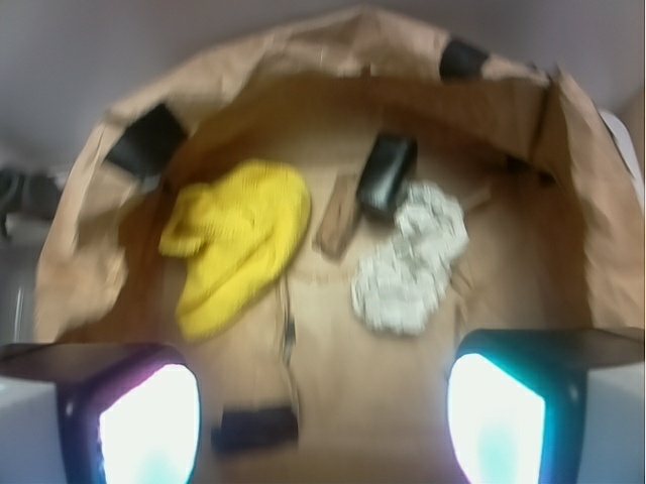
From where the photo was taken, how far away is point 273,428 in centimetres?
18.8

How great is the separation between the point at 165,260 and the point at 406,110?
6.54 inches

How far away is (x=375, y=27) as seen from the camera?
14.9 cm

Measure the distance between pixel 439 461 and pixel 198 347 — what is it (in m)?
0.153

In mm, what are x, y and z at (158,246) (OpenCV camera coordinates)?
(-85, 0, 190)

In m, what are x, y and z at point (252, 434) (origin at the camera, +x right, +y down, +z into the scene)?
(-0.031, 0.108, 0.188)

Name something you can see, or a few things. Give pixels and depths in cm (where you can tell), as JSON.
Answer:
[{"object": "yellow cloth", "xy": [236, 243], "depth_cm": 19.5}, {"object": "black block", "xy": [387, 172]}, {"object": "whitish knitted rag", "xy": [413, 257]}]

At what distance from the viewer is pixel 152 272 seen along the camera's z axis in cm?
18.7

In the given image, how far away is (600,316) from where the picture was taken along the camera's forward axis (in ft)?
0.344

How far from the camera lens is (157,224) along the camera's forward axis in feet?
0.615

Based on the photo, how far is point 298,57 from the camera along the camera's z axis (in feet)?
0.534

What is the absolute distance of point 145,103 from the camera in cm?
15.1

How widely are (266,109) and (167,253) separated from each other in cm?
10.3

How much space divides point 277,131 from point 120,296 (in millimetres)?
133

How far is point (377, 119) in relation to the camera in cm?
19.8
